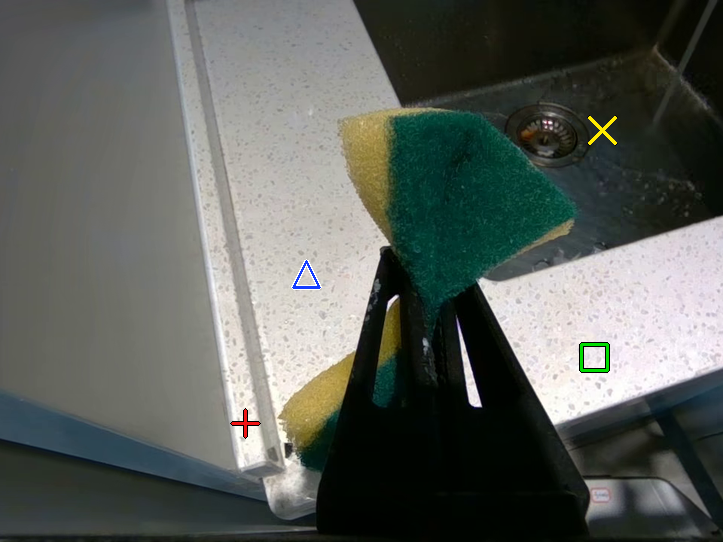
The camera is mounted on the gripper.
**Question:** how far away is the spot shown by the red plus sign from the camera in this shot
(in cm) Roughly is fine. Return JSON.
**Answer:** {"answer_cm": 27}

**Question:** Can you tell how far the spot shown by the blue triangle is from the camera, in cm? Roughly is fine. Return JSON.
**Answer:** {"answer_cm": 32}

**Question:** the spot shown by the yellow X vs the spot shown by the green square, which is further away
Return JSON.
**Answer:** {"answer": "spot shown by the yellow X"}

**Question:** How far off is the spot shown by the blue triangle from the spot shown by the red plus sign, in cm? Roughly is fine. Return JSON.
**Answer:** {"answer_cm": 10}

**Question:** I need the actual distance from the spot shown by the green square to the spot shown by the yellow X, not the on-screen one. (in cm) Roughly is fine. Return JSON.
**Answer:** {"answer_cm": 44}

